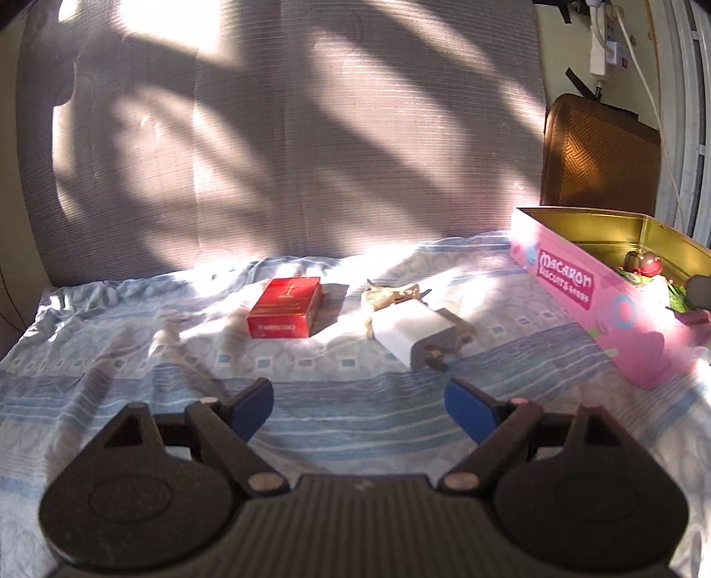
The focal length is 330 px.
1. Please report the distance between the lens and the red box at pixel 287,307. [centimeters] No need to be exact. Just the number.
30
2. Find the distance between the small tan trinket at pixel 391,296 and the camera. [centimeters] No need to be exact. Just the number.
30
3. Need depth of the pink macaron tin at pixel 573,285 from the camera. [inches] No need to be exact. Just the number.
11
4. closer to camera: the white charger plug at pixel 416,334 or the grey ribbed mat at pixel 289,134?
white charger plug
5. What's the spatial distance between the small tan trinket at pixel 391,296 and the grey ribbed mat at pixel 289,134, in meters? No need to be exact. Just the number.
0.23
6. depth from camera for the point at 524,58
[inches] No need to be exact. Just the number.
13
